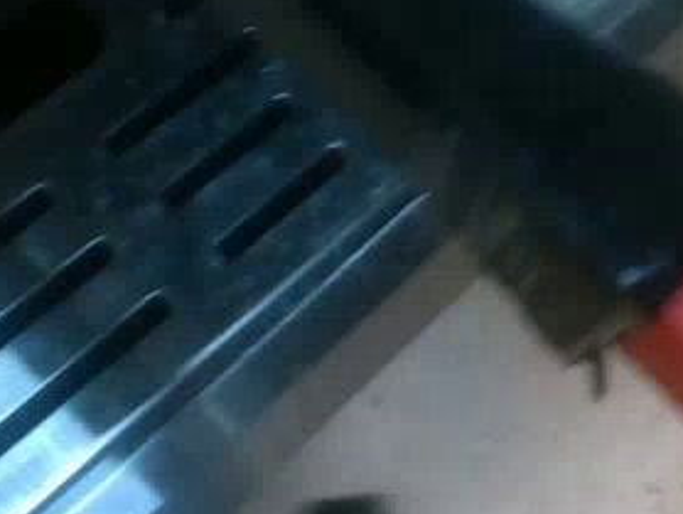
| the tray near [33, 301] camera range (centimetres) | 29 |
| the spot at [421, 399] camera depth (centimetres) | 36 |
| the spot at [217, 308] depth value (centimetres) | 30 |
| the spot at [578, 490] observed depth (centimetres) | 35 |
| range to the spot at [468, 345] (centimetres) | 36 |
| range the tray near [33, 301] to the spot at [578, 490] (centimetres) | 14 |
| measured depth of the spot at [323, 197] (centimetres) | 31 |
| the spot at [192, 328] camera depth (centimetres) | 30 |
